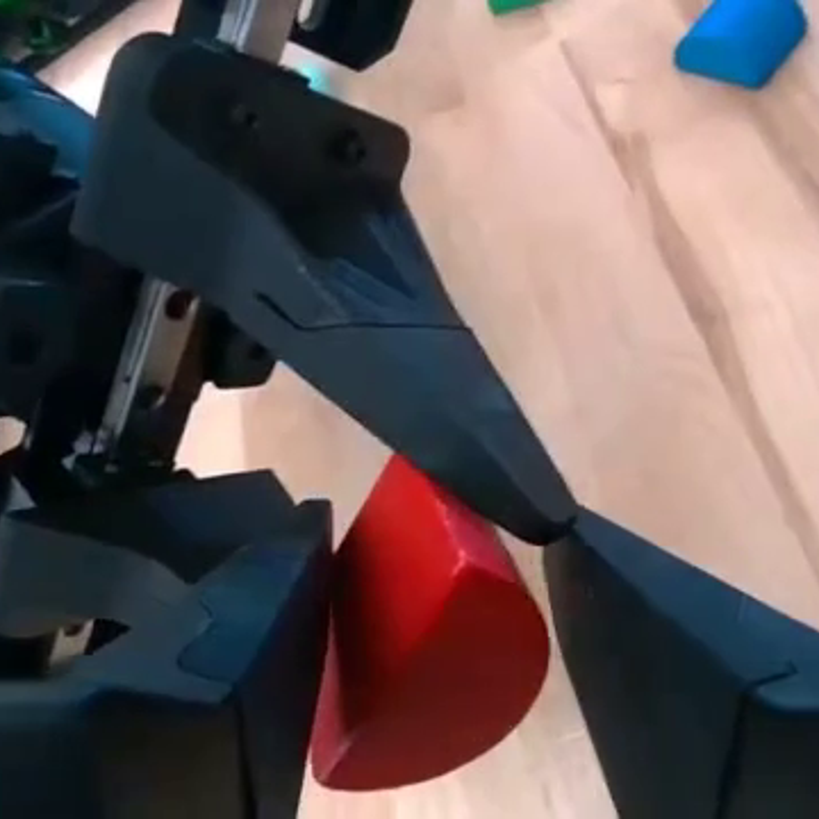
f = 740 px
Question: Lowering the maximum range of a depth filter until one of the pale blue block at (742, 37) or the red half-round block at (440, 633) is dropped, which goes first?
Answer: the pale blue block

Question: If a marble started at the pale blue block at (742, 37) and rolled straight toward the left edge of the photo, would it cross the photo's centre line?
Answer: yes

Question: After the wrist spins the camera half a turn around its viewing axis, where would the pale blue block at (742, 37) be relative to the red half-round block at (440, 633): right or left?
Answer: left

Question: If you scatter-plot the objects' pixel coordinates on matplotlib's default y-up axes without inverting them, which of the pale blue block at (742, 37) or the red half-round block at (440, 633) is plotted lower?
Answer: the pale blue block

